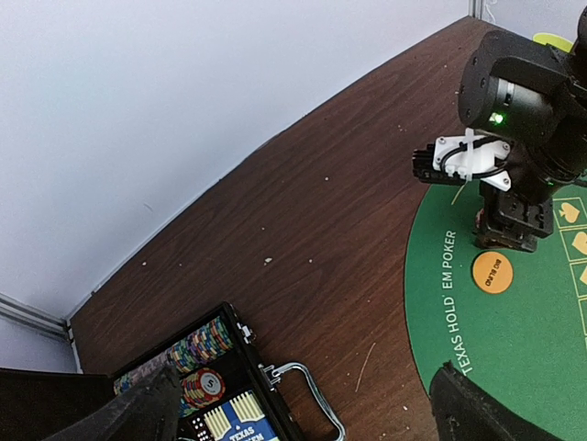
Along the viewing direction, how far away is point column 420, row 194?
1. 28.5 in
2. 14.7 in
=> 2
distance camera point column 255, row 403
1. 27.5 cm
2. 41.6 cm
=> 1
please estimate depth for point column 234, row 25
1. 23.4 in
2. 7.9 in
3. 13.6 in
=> 3
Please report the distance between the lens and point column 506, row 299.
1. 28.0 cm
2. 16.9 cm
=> 1
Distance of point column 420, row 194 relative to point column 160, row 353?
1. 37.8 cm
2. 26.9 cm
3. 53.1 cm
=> 1
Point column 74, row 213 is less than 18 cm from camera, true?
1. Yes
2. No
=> 2
